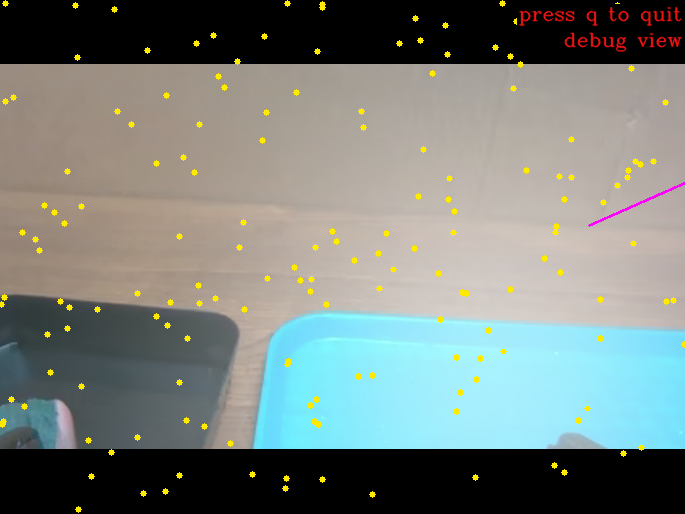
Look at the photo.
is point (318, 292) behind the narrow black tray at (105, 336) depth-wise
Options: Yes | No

Yes

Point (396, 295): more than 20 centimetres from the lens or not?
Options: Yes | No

Yes

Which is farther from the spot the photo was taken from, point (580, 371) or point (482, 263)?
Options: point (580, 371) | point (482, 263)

point (482, 263)

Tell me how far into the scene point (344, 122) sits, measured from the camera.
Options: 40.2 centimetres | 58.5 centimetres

58.5 centimetres

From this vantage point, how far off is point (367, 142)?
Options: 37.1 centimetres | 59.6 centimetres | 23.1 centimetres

59.6 centimetres

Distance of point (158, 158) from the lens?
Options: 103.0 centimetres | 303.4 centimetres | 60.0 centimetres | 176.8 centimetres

60.0 centimetres

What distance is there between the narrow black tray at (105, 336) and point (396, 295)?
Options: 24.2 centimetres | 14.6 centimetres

24.2 centimetres

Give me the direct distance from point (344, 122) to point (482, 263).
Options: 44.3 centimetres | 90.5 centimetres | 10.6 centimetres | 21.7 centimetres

21.7 centimetres

